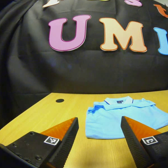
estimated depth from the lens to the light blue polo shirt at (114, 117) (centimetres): 33
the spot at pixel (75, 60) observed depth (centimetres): 56
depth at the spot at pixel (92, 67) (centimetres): 57
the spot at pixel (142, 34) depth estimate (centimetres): 44
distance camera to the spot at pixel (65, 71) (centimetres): 59
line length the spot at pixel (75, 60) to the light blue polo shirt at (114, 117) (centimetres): 45
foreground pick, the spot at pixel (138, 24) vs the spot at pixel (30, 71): spot at pixel (138, 24)
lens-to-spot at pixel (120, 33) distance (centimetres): 47
